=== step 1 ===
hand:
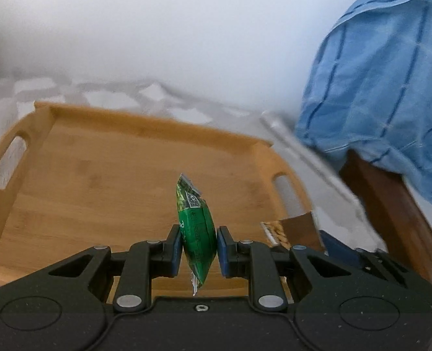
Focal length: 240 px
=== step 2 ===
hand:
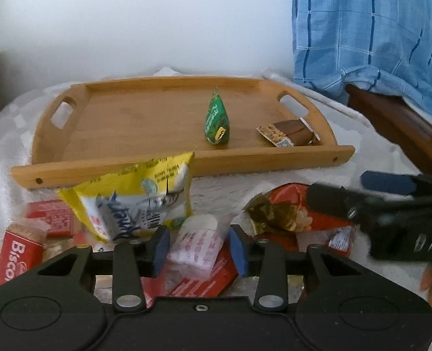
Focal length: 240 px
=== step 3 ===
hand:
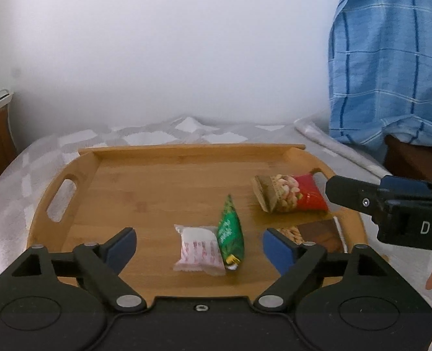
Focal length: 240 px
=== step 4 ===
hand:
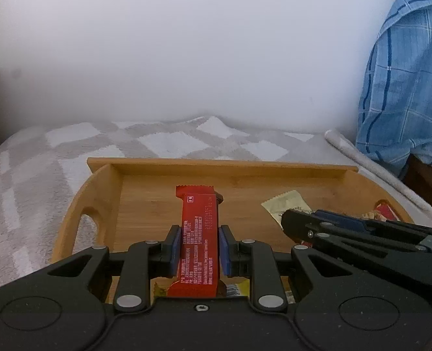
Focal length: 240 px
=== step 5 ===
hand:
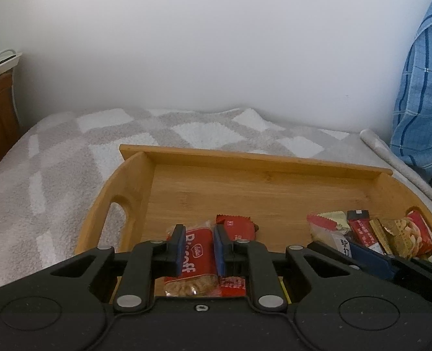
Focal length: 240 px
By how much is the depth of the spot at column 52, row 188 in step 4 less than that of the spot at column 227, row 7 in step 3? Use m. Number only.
0.207
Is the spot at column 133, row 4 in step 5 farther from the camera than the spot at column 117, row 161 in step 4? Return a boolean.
True
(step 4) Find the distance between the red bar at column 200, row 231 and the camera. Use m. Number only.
0.137
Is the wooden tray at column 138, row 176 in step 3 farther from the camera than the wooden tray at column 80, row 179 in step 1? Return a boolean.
True
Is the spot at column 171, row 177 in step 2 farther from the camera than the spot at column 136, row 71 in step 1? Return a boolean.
False
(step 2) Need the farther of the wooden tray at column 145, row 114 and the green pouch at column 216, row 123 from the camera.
wooden tray
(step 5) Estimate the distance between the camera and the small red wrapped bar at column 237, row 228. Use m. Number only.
0.200
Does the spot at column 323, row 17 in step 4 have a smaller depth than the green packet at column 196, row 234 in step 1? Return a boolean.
False
